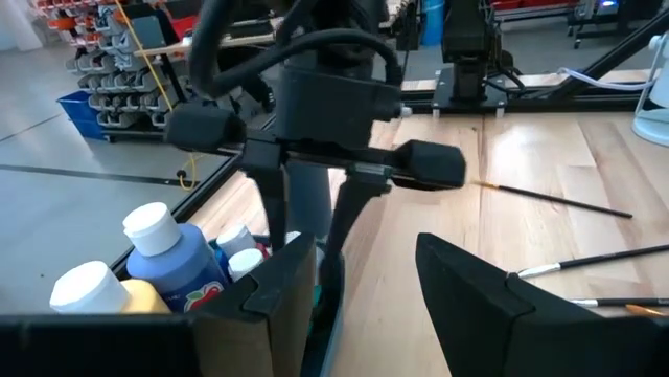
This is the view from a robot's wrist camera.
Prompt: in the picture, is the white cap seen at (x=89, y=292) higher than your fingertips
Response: no

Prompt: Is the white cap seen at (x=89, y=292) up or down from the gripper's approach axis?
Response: down

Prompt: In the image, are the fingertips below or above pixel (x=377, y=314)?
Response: above

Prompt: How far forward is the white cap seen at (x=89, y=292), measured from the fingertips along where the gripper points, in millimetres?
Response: 37

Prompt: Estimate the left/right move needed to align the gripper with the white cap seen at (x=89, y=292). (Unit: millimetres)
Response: 129 left

